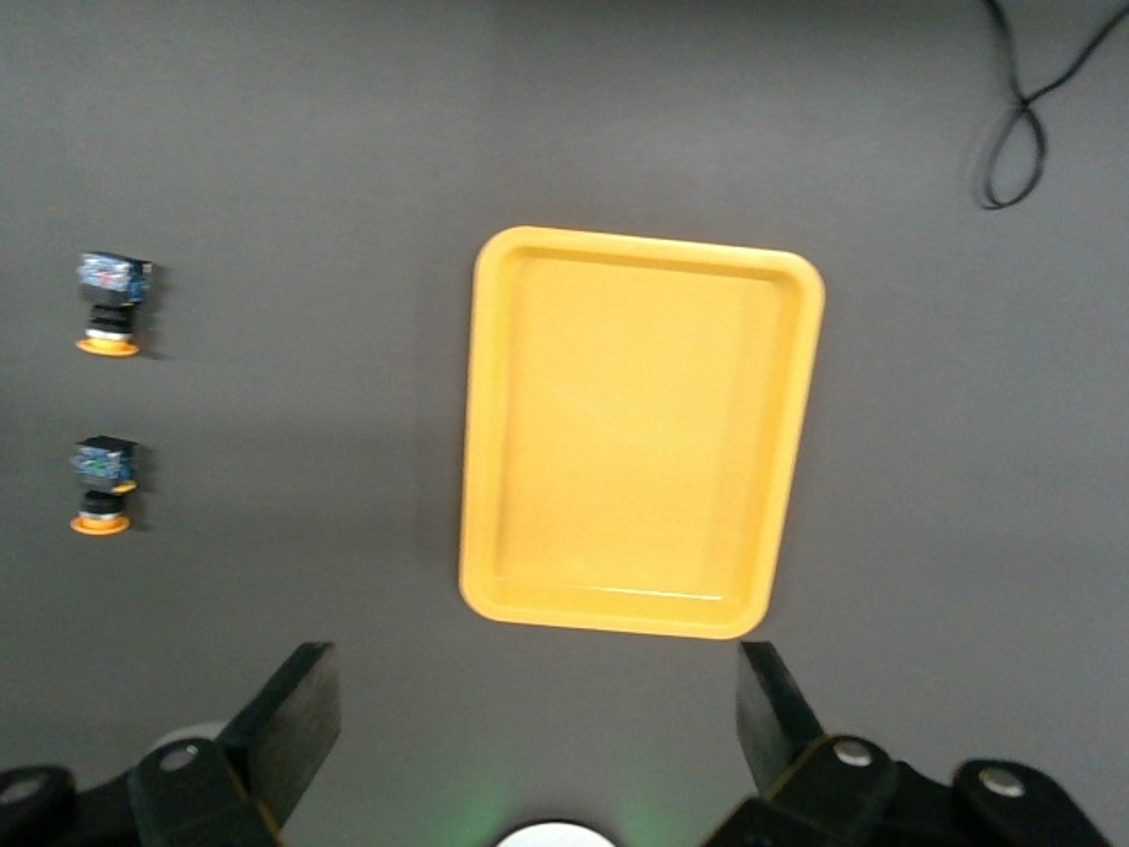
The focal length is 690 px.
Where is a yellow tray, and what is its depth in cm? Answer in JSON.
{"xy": [641, 366], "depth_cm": 56.1}
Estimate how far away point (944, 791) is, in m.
0.10
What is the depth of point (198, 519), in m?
0.61
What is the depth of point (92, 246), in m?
0.55
